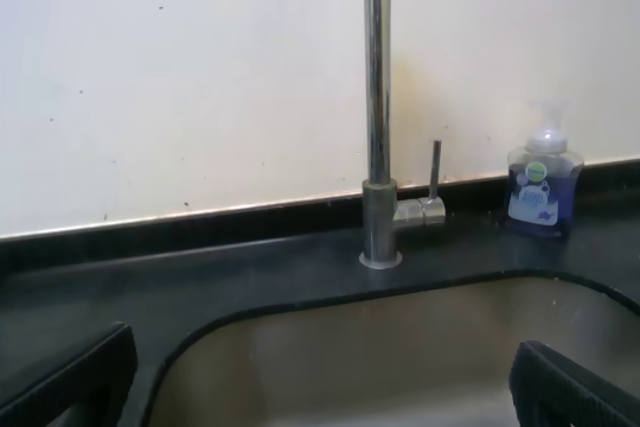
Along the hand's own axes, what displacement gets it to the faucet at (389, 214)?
0.066 m to the right, 0.121 m down and 0.306 m forward
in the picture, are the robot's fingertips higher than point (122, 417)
yes
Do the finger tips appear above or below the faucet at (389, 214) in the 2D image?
below
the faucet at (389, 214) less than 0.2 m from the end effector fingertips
no
